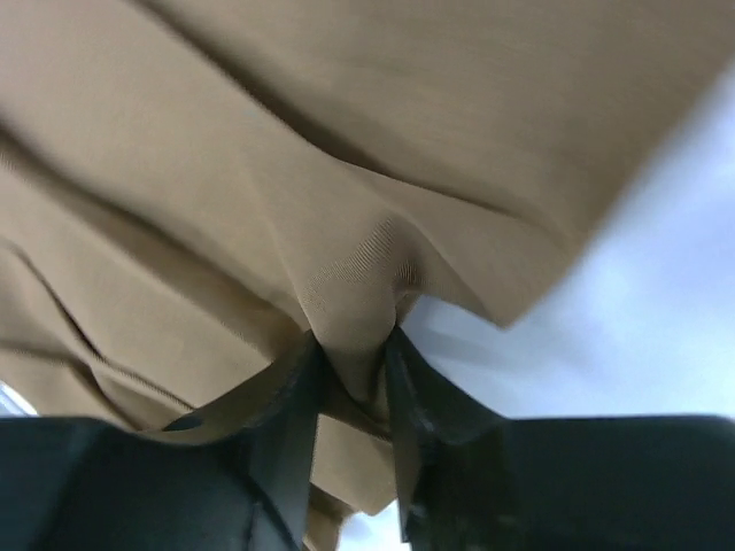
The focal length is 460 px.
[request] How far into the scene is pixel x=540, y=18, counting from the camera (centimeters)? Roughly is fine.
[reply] 9
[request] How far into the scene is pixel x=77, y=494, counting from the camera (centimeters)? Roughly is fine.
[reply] 3
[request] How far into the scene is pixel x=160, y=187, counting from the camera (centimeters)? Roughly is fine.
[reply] 15
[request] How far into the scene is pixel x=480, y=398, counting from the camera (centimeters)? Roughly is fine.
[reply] 15
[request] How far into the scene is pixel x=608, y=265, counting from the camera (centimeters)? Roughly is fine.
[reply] 11
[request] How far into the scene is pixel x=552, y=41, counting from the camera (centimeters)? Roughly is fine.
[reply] 9
